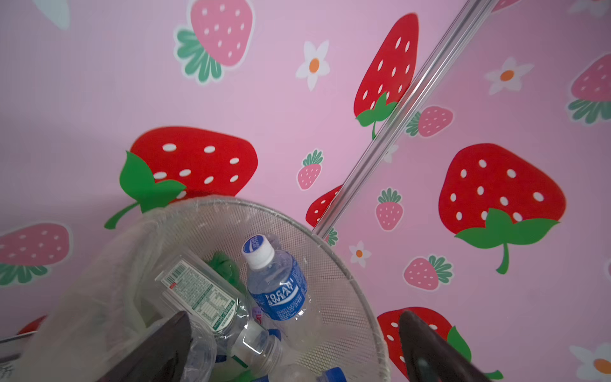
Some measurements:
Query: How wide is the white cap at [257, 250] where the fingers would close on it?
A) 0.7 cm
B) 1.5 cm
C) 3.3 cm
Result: C
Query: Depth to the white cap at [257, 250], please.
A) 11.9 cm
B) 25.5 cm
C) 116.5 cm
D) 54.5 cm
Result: B
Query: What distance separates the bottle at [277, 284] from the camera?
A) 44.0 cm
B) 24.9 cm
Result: B
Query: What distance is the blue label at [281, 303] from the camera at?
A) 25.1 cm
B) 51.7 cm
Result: A
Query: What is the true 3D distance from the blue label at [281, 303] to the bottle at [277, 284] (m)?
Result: 0.022 m
